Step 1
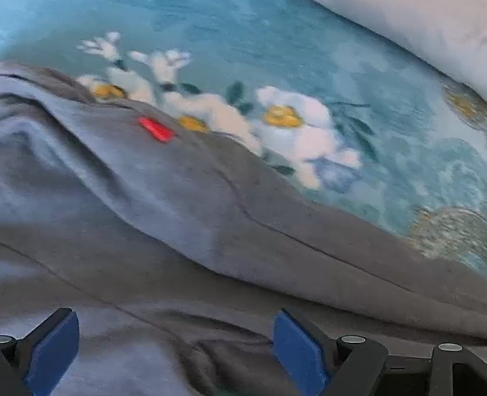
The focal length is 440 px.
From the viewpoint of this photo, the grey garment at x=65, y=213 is twenty-three centimetres away.
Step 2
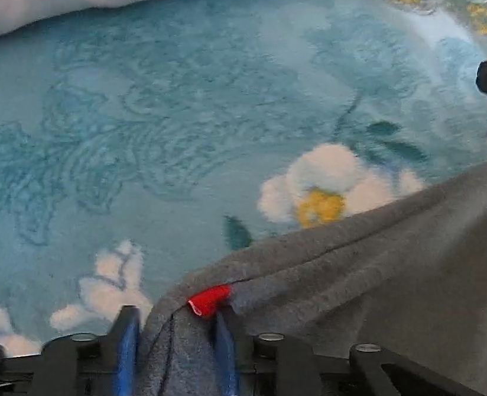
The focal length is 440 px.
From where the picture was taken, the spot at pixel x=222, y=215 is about twenty centimetres away.
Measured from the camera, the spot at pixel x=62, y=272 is seventeen centimetres away.
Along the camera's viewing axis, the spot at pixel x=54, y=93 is twenty centimetres out.
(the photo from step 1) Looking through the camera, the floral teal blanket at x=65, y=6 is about thirty-three centimetres away.
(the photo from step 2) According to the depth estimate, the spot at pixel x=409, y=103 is twenty-five centimetres from the camera.
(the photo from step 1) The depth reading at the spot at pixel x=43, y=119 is twenty-three centimetres.
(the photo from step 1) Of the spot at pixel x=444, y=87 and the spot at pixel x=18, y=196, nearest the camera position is the spot at pixel x=18, y=196.
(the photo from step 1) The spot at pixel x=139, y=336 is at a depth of twenty-one centimetres.
